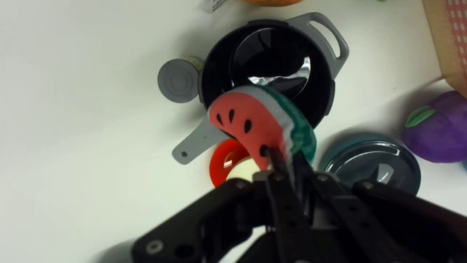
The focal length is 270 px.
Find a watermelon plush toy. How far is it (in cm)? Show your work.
Position in the image: (252, 111)
Edge pixels: (247, 149), (291, 102)
Apparent span = √((291 − 247)² + (149 − 102)²) = 64 px
Actual span ≈ 4.3 cm
Distance from the camera = focal length × actual span ÷ apparent span = 270 × 4.3 ÷ 64 = 18.1 cm
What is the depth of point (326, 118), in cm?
32.4
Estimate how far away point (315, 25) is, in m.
0.290
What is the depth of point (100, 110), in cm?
33.9
